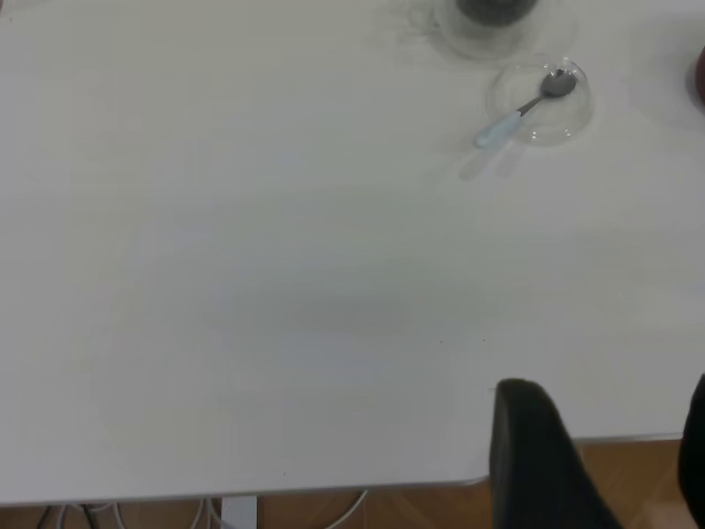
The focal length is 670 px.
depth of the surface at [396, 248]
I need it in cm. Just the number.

51.8

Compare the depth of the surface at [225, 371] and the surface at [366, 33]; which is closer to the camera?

surface at [225, 371]

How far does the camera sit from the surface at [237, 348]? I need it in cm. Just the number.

48.4

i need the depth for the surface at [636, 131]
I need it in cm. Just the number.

56.3

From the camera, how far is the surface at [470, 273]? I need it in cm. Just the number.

50.9

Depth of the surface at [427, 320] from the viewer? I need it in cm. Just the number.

49.4

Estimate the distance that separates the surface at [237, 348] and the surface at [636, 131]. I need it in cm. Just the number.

36.8

